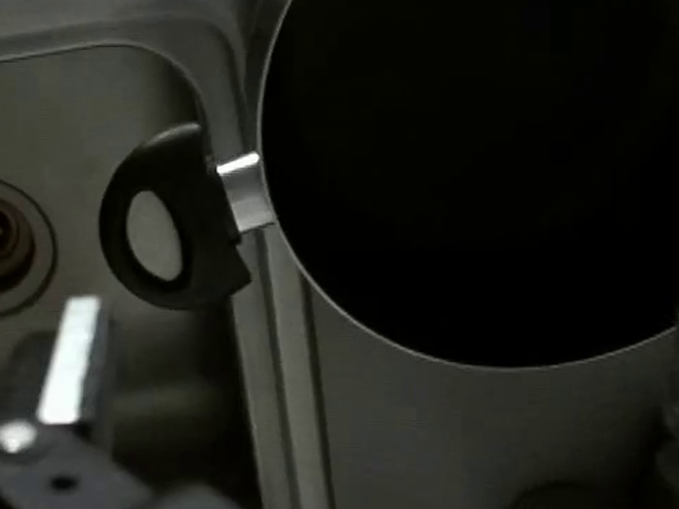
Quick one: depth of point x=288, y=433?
62.4 cm
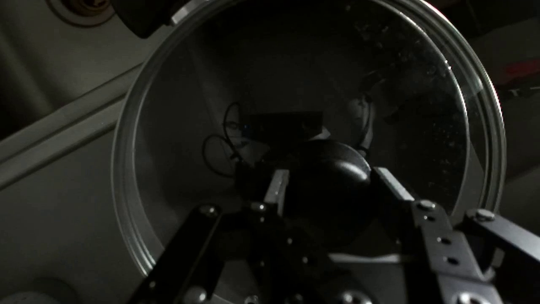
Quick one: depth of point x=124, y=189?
20.6 cm
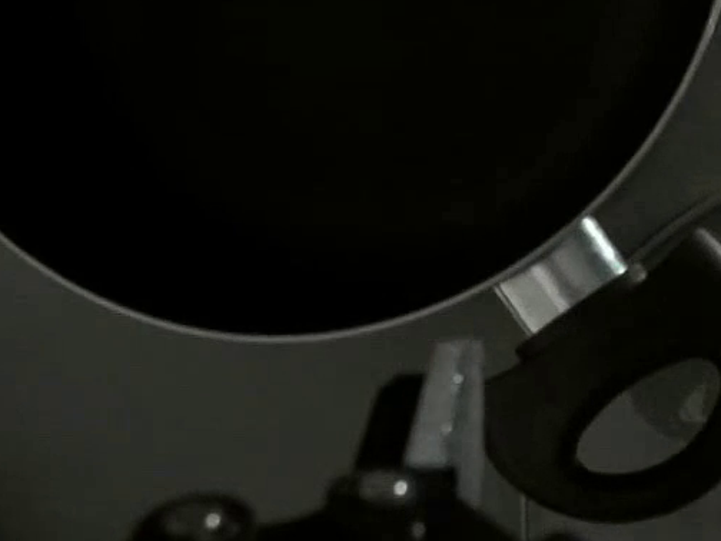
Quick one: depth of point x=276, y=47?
39.3 cm
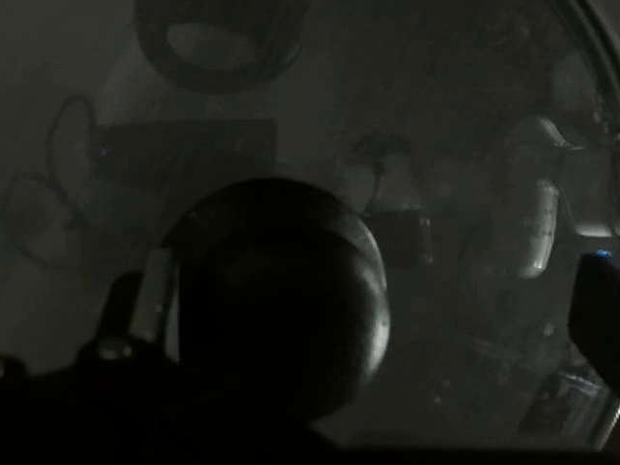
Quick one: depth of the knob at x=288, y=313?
15.6 cm
